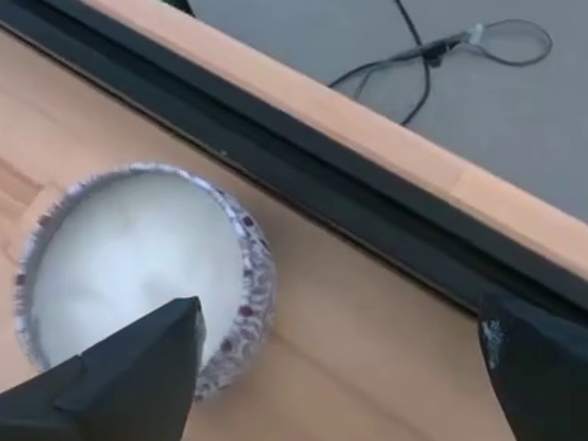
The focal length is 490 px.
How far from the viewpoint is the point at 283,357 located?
0.142m

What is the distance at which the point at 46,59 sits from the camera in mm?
185

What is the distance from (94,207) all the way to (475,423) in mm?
116

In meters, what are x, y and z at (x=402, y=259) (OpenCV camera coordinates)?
(0.029, 0.010, 0.130)

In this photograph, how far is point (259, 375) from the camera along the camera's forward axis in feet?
0.465

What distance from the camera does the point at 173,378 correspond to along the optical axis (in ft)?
0.282

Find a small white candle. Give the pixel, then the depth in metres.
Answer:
(136, 281), 0.122 metres

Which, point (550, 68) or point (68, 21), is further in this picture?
point (550, 68)

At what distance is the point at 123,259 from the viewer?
0.124 meters

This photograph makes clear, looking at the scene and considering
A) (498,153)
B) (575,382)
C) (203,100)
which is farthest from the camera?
(498,153)

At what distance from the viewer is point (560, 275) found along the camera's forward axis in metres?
0.121

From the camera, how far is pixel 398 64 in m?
1.092

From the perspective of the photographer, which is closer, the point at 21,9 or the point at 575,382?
the point at 575,382

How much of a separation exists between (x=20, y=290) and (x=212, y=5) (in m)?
1.221

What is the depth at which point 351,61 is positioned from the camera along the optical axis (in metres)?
1.107

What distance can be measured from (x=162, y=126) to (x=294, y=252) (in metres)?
0.065

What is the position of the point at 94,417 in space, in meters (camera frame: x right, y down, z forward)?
(-0.025, 0.025, 0.061)

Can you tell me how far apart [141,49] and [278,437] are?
4.95 inches
